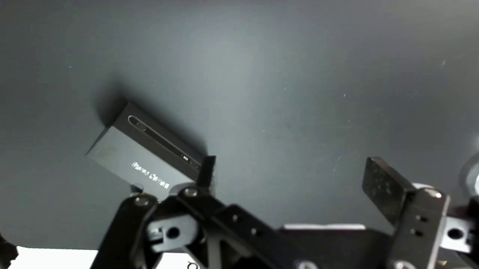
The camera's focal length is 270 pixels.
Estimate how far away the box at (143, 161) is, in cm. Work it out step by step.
Physical span ≈ 11.8 cm
Edges: (129, 182), (167, 129)
Span in the image = sqrt((167 - 129)^2 + (182 - 129)^2) = 65 px
Distance from the camera = focal length * physical span / span in the image = 270 * 11.8 / 65 = 49.0 cm
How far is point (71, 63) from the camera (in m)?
0.465
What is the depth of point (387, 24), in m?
0.483
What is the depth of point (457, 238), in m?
0.114
